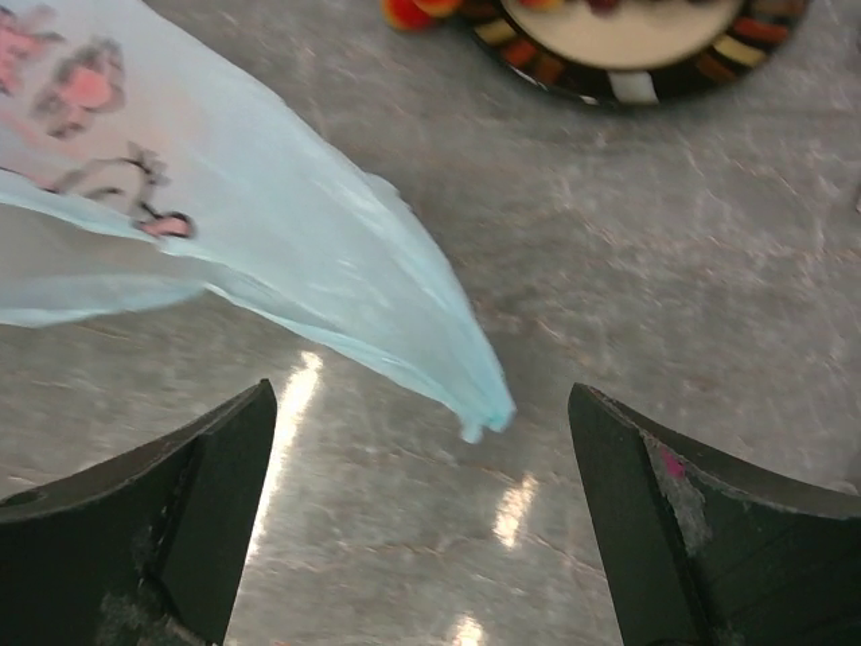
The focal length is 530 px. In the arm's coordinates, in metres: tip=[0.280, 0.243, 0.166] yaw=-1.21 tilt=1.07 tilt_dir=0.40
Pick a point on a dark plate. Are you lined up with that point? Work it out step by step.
Dark plate: pixel (760, 27)
Going straight down, the gripper lands at: (440, 415)
Error right in the image ≈ 0.187 m
Error up in the image ≈ 0.216 m
Image right, in the arm's axes = (cos(yaw), sin(yaw)) = (cos(-1.21), sin(-1.21)) = (0.353, -0.936)
Image up, in the arm's axes = (-sin(yaw), cos(yaw)) = (0.936, 0.353)
Move = error right × image right + error up × image up = 0.187 × (0.353, -0.936) + 0.216 × (0.936, 0.353) = (0.268, -0.099) m
Goal = tip + move = (0.280, 0.243) + (0.268, -0.099) = (0.548, 0.144) m
Distance to move = √(0.268² + (-0.099)²) = 0.286 m
Lined up (within 0.02 m)? 0.286 ≥ 0.02, so no
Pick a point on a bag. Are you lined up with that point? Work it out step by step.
Bag: pixel (136, 135)
Going straight down, the gripper lands at: (440, 415)
Error right in the image ≈ -0.112 m
Error up in the image ≈ 0.103 m
Image right, in the arm's axes = (cos(yaw), sin(yaw)) = (cos(-1.21), sin(-1.21)) = (0.353, -0.936)
Image up, in the arm's axes = (-sin(yaw), cos(yaw)) = (0.936, 0.353)
Move = error right × image right + error up × image up = -0.112 × (0.353, -0.936) + 0.103 × (0.936, 0.353) = (0.057, 0.141) m
Goal = tip + move = (0.280, 0.243) + (0.057, 0.141) = (0.337, 0.384) m
Distance to move = √(0.057² + 0.141²) = 0.152 m
Lined up (within 0.02 m)? 0.152 ≥ 0.02, so no
